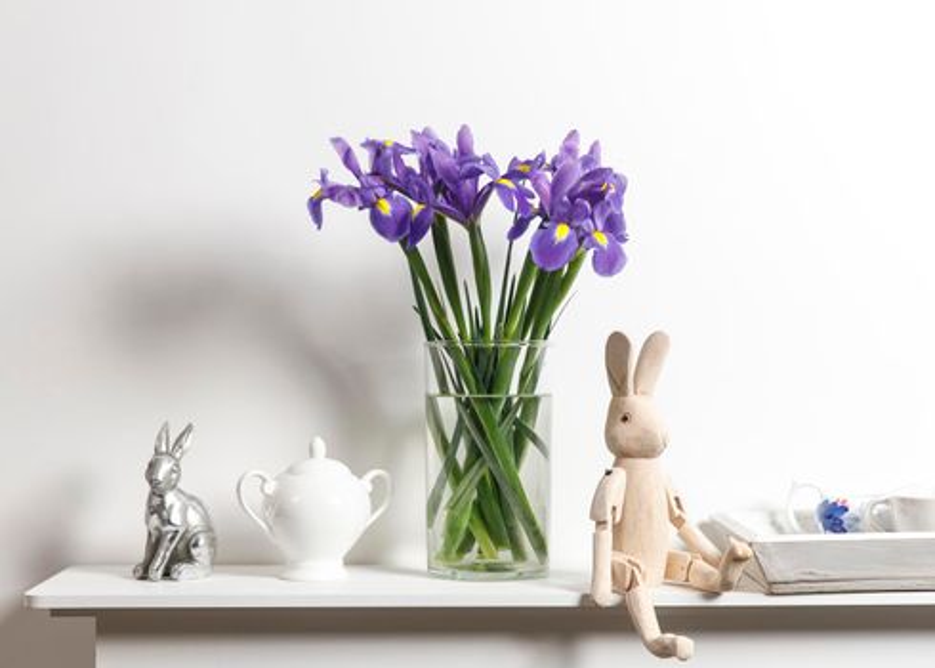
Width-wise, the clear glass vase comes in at 0.12 m.
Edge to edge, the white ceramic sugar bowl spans 0.13 m.
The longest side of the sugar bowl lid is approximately 0.05 m.
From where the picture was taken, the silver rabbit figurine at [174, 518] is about 2.12 m away.
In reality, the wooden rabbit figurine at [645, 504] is 0.14 m wide.
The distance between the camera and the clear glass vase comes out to 2.14 m.
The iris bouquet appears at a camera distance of 2.15 m.
